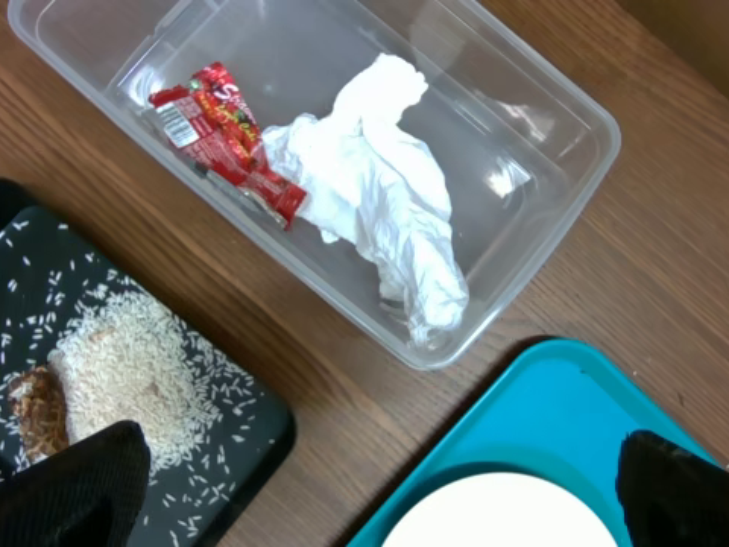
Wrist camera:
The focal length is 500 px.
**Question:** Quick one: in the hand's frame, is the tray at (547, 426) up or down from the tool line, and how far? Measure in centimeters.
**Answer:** 19.2 centimeters down

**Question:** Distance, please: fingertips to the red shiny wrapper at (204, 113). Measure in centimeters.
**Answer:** about 31.3 centimeters

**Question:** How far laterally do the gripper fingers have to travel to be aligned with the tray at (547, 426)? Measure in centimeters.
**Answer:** 12.1 centimeters right

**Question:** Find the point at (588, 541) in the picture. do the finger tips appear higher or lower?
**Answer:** higher

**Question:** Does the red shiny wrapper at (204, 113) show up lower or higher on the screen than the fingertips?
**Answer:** higher

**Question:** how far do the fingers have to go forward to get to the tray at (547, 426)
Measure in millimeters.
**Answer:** about 212 millimeters

